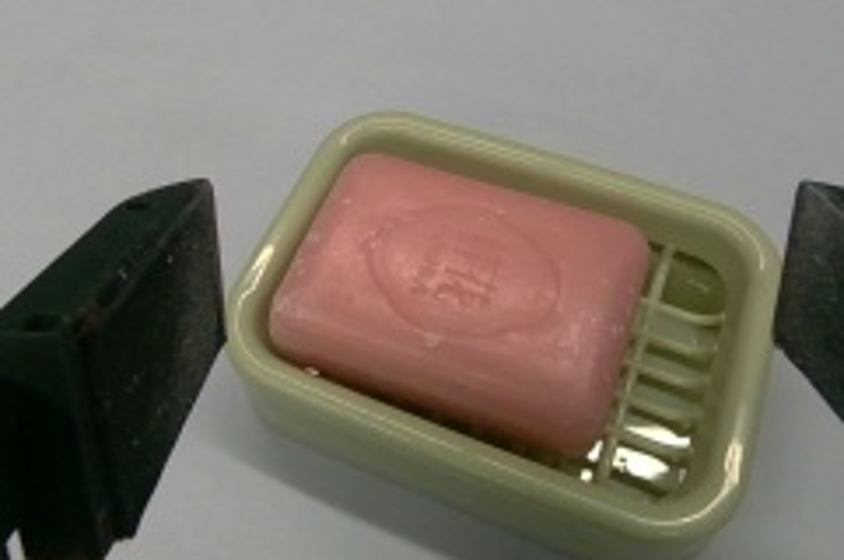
For this image, determine the depth of the soap dish seen at (625, 505). Answer in millimetres.
Answer: 152 mm
Planning a pinch grasp: is the soap bar seen at (457, 299) narrower than the 110 mm finger gap?
Answer: Yes
What is the true length of the soap bar seen at (457, 299), not its size in pixels in millimetres?
Answer: 76 mm
Would the soap dish seen at (625, 505) make it through a 60 mm-wide passage?
Answer: No
